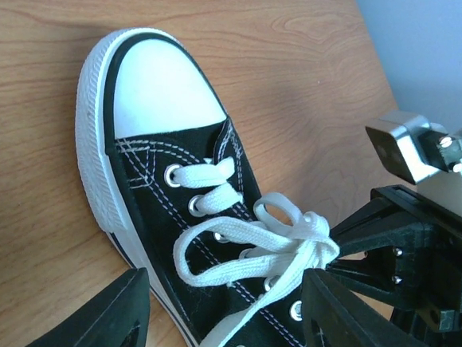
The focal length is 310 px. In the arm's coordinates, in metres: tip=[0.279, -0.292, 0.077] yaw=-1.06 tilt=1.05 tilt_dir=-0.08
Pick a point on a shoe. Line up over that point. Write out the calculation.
Shoe: pixel (173, 193)
Where the gripper would land: (123, 290)
Offset right in the picture ≈ -0.001 m
Offset up in the picture ≈ 0.037 m
Picture right, in the arm's axes = (cos(yaw), sin(yaw)) = (cos(-1.06), sin(-1.06)) = (0.489, -0.872)
Picture up, in the arm's axes = (-sin(yaw), cos(yaw)) = (0.872, 0.489)
Move = offset right * picture right + offset up * picture up = -0.001 * (0.489, -0.872) + 0.037 * (0.872, 0.489) = (0.032, 0.019) m
Goal = tip + move = (0.279, -0.292) + (0.032, 0.019) = (0.311, -0.273) m
Distance to move = sqrt(0.032^2 + 0.019^2) = 0.037 m
Lined up before the move (within 0.02 m)? 0.037 >= 0.02, so no
